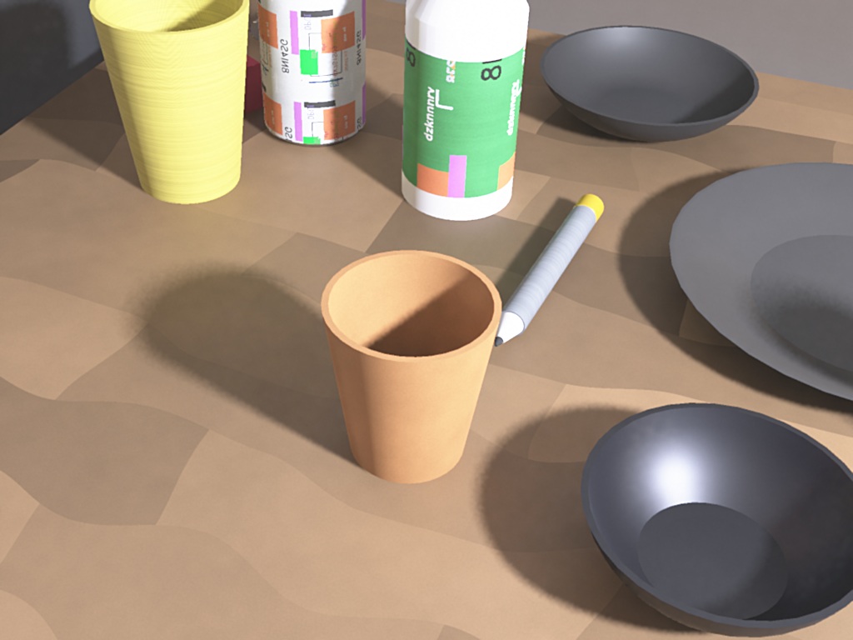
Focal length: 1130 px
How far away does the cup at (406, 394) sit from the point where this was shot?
It's roughly 45.4 cm from the lens.
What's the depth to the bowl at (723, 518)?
It's 48.4 cm away.
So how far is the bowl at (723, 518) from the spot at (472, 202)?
About 25.2 cm, straight-line.
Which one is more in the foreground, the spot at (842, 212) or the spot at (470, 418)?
The spot at (470, 418) is closer.
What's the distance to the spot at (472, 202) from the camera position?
I'd estimate 65.6 cm.
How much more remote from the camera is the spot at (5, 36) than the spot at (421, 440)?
I'd say 29.1 cm.
